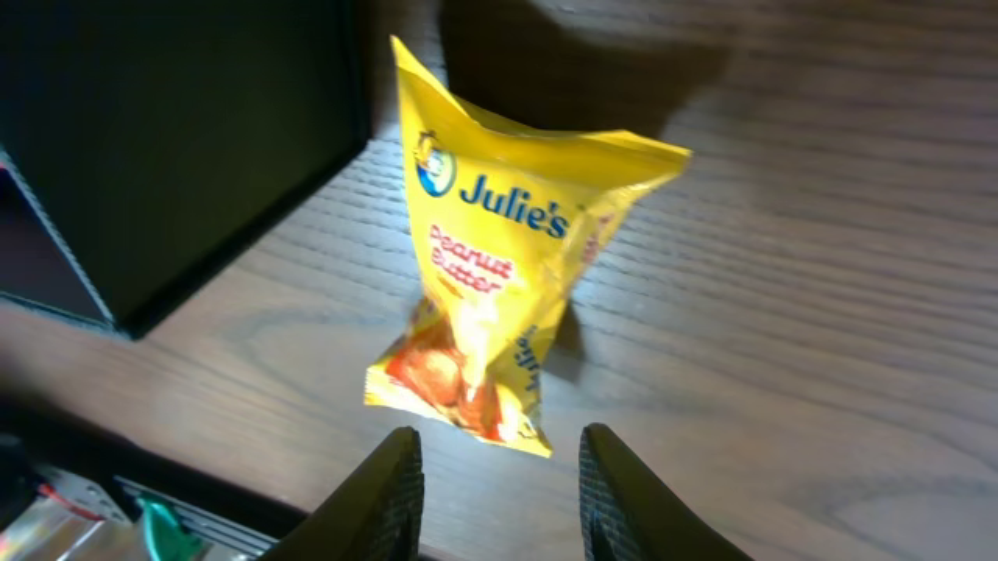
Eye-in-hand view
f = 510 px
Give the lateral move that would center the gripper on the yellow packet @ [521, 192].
right by 0.5 centimeters
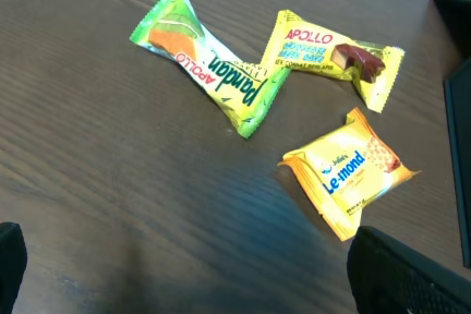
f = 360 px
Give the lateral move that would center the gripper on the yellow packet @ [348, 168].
right by 10.1 centimeters
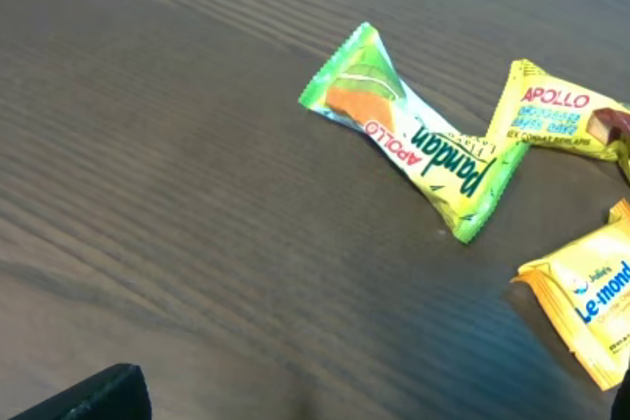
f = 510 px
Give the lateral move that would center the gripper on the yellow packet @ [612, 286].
right by 10.1 centimeters
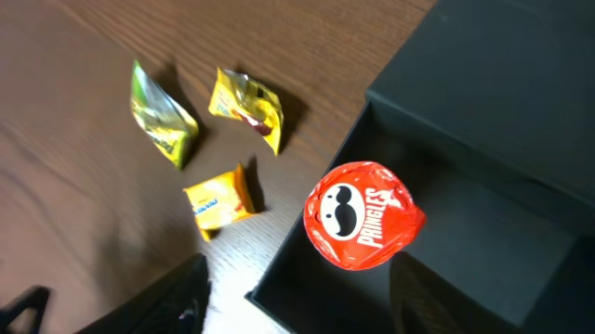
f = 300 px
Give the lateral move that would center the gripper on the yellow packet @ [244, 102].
left by 5.3 centimeters
